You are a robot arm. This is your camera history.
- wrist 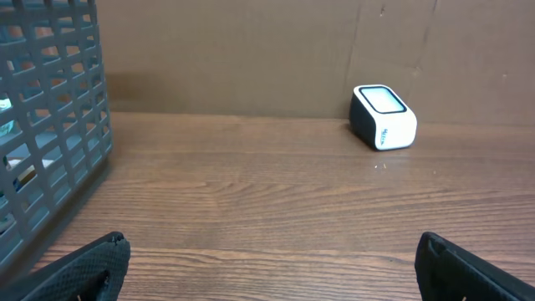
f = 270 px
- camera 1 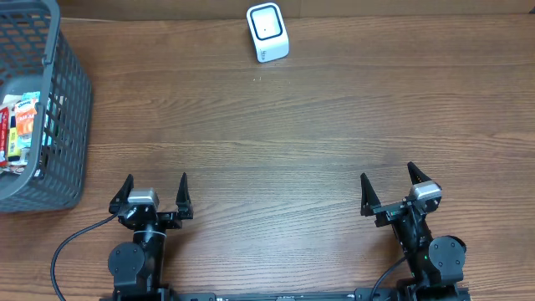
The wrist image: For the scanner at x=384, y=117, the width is 12.1 centimeters.
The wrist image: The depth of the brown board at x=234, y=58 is 56.7 centimeters.
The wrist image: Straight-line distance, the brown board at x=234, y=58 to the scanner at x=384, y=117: 31.9 centimeters.
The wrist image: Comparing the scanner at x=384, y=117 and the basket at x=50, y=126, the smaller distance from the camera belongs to the basket.
